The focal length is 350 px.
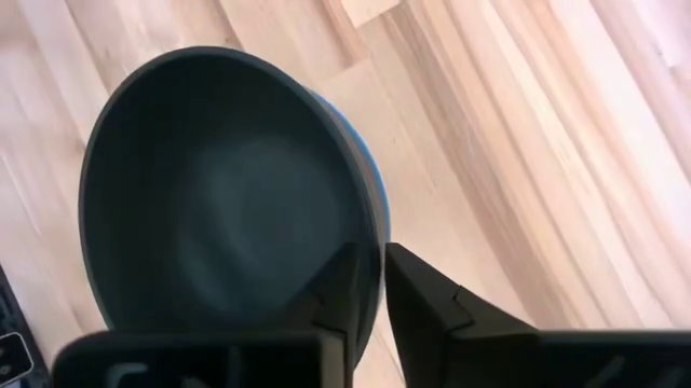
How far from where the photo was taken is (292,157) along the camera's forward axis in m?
0.17

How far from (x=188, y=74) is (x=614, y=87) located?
0.950 feet

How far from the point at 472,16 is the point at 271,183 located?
0.21 m

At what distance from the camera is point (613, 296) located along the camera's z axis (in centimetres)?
26.2

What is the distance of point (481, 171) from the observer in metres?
0.28

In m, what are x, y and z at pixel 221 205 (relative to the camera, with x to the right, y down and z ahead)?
(-0.062, 0.005, 0.180)

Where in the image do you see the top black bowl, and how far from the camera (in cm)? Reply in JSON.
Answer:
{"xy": [221, 189], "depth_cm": 17.9}

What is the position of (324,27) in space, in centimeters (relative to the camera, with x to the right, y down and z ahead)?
(-1.5, -14.2, 29.2)

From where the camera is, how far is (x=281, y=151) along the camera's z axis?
6.77 inches

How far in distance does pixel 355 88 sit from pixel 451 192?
0.377ft

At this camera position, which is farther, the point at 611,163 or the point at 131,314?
the point at 611,163

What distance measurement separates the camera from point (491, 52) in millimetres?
270

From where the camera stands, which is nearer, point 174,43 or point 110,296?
point 110,296

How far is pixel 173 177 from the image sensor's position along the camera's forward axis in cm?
17.5

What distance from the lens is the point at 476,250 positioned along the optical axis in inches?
10.91

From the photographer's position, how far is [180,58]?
14.1 cm

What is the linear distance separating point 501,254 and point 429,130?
0.11 m

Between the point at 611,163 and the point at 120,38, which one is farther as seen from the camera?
the point at 120,38
